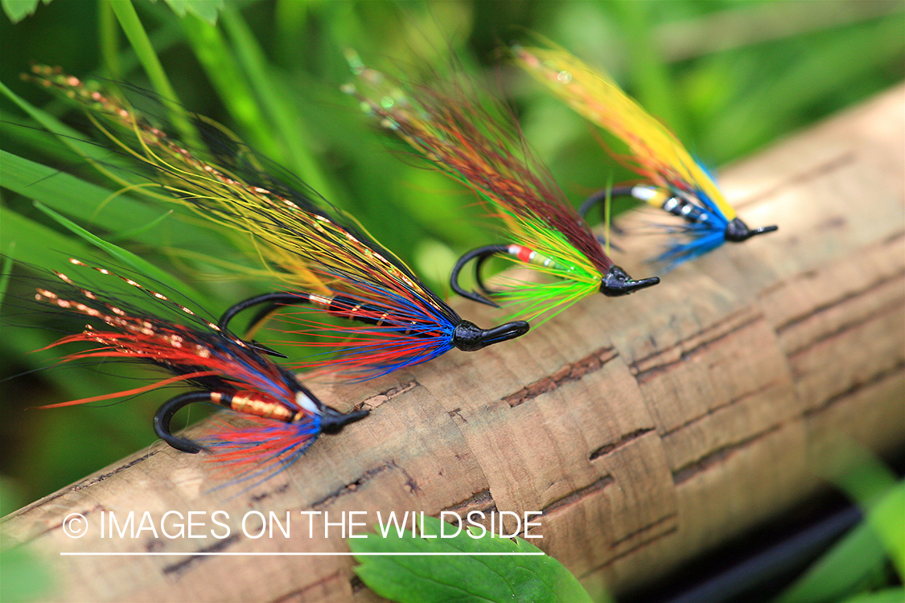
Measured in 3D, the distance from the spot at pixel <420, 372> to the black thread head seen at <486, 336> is 7 millimetres.
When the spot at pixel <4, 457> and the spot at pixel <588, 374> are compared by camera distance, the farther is the spot at pixel <4, 457>.
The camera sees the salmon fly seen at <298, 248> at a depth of 78 millimetres.
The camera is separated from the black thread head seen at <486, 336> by 77 millimetres.
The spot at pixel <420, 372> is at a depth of 78 millimetres.
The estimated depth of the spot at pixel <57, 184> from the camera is 81 millimetres.
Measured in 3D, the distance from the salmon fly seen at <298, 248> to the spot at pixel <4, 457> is 53 millimetres.
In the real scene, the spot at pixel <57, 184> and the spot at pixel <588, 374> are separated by 52 millimetres, point to point.
